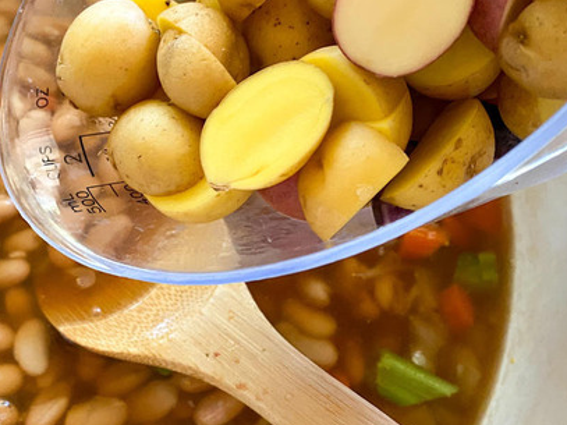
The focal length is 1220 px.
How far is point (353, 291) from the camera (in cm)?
34.5
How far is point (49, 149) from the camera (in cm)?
30.5
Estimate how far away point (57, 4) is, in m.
0.311
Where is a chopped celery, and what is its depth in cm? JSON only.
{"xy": [408, 382], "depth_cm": 33.6}
